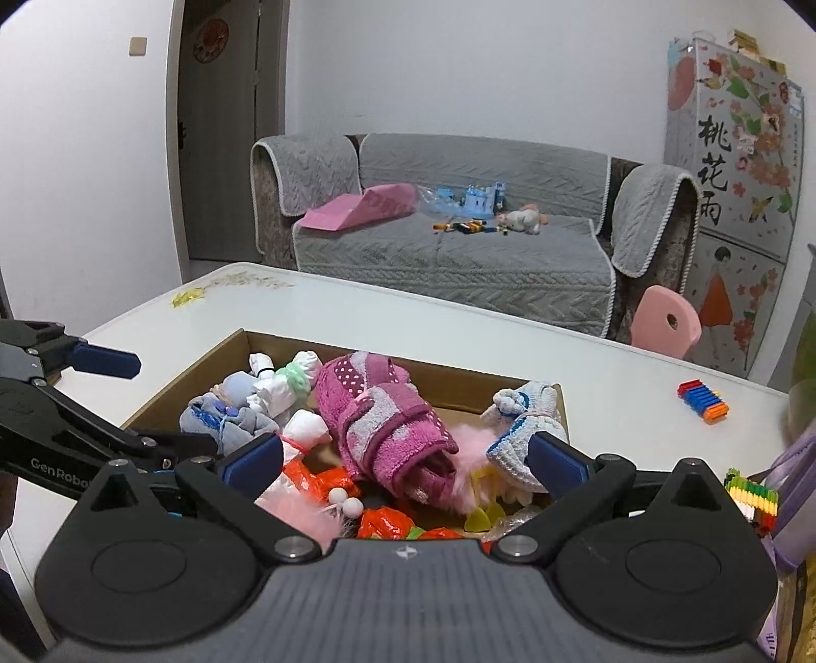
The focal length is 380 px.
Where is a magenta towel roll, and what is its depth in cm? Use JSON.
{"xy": [388, 424], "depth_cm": 22.5}
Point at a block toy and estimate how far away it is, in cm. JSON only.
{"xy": [703, 401], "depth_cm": 34.7}
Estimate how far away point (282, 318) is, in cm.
52.0
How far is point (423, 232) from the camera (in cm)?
127.7
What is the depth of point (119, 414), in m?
0.321
